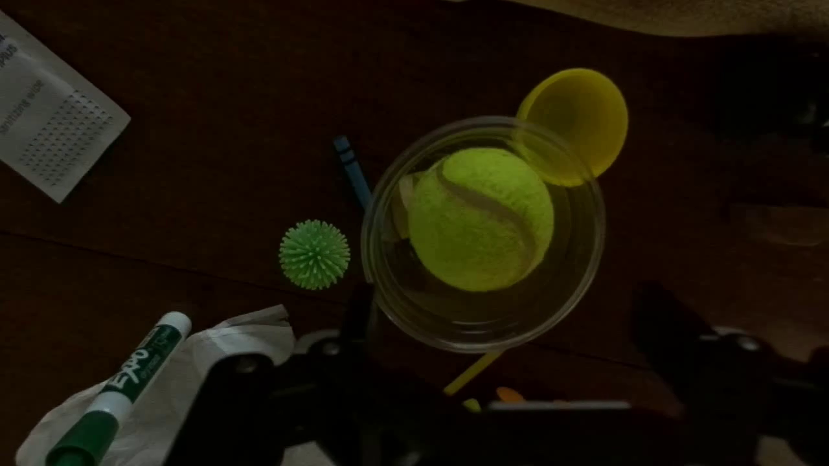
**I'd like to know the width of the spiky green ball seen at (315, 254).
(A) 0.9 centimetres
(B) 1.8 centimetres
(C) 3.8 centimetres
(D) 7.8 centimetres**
(C)

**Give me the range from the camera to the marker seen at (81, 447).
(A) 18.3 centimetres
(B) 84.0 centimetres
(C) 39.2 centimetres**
(A)

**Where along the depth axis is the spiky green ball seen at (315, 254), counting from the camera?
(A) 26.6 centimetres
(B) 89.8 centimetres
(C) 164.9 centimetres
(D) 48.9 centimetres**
(A)

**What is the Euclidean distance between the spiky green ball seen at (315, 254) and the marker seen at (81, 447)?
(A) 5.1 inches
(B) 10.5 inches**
(A)

